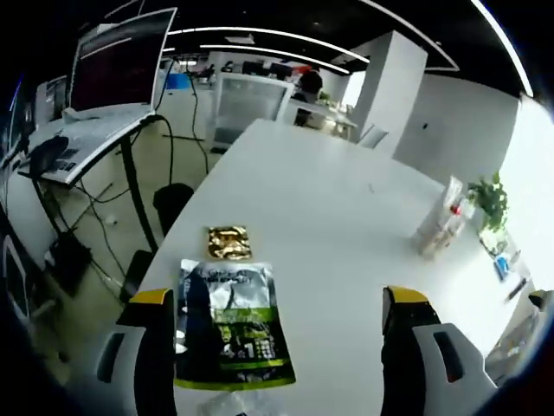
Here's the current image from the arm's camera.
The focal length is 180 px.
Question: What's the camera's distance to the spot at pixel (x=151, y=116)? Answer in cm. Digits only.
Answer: 25.9

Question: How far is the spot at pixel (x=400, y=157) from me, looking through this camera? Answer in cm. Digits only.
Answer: 295.6

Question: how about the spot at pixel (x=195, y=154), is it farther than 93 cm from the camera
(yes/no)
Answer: Yes.

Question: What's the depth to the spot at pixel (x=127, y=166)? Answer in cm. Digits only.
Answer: 40.5

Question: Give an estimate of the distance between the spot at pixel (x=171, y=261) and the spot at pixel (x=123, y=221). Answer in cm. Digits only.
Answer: 130.8

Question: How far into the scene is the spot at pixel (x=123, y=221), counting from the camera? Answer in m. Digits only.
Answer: 0.997

